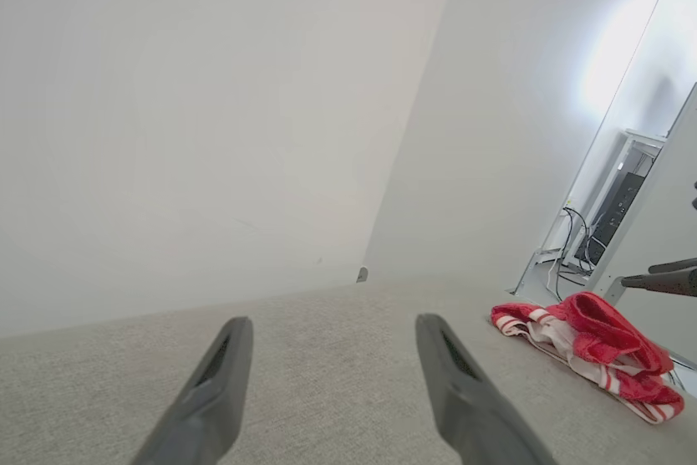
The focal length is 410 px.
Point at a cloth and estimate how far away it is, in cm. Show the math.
Location: (577, 330)
Opposite edges: (578, 373), (617, 310)
Size in pixels = √((617 - 578)² + (373 - 310)²) = 74 px
Real size ≈ 6.9 cm
Distance from the camera = focal length · real size / size in pixels = 410 · 6.9 / 74 = 38.2 cm
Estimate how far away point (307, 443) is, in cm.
22.6
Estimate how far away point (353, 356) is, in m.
0.314
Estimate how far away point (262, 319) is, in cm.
33.9
